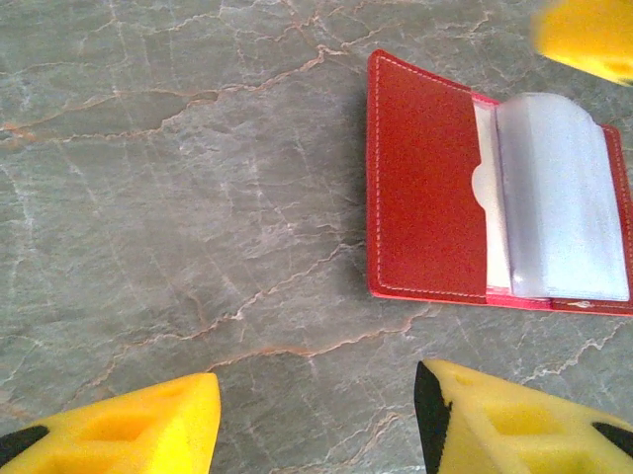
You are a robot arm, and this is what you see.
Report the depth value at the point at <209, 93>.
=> 15.6 centimeters
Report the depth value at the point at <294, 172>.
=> 15.9 centimeters
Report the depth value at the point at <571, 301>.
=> 18.1 centimeters
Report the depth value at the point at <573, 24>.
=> 13.4 centimeters
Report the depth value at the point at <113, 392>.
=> 12.5 centimeters
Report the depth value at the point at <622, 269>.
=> 18.9 centimeters
